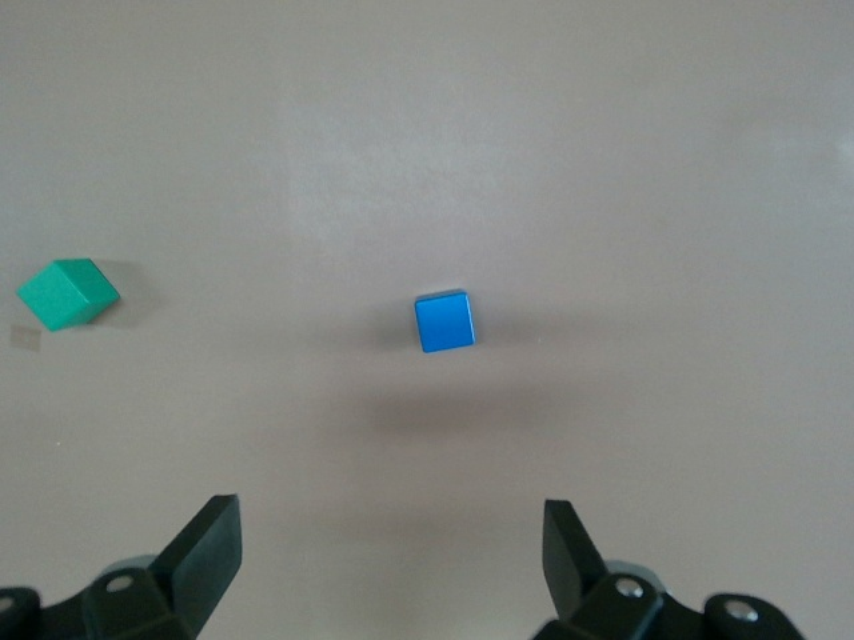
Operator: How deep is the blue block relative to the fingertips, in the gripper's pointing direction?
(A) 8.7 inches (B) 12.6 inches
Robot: (B)
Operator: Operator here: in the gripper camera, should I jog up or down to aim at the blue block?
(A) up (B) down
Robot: (A)
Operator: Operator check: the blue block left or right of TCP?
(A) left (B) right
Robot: (B)
